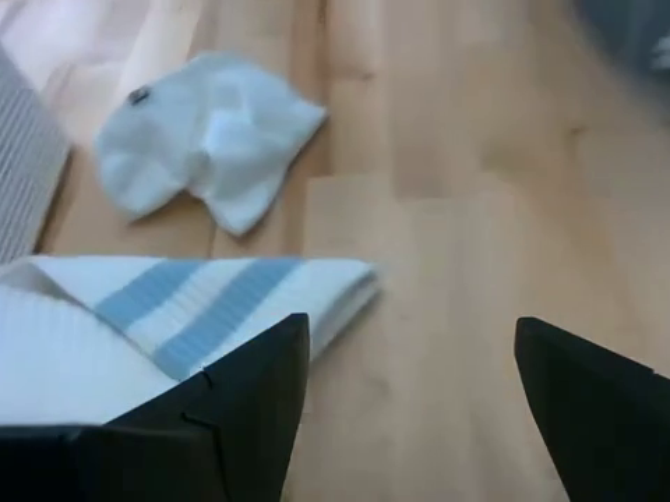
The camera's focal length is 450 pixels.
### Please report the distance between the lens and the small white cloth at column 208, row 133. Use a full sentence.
Seen from the camera, the small white cloth at column 208, row 133 lies at a depth of 8.7 inches.

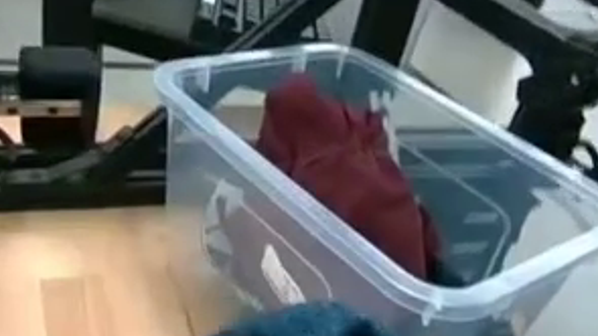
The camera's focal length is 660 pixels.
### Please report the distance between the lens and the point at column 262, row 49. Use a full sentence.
Seen from the camera, the point at column 262, row 49 lies at a depth of 19.0 inches.

